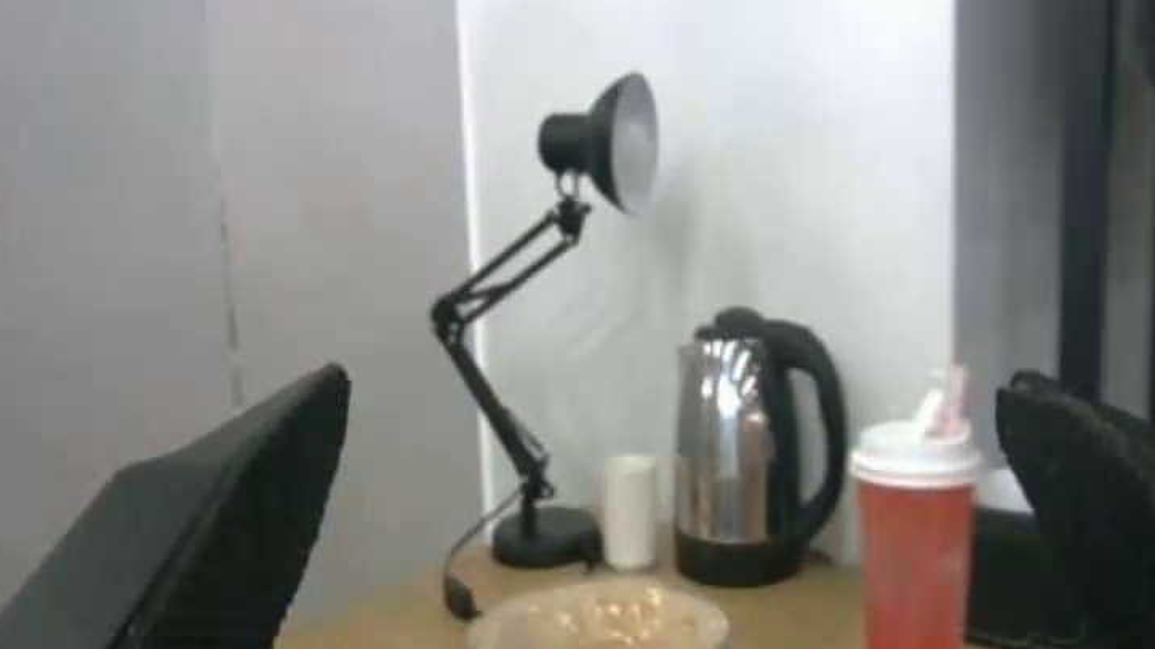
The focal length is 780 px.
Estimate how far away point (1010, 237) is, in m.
0.887
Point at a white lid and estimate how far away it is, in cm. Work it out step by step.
Pixel: (890, 454)
Edge pixels: (851, 454), (979, 454)
Size in pixels = 979 - 851 = 128 px
Real size ≈ 8.2 cm
Distance = focal length * real size / size in pixels = 780 * 8.2 / 128 = 50.0 cm
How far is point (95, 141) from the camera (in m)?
1.082
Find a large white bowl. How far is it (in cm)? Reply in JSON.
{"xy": [581, 638], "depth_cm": 68.3}
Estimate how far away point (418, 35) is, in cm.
131.2
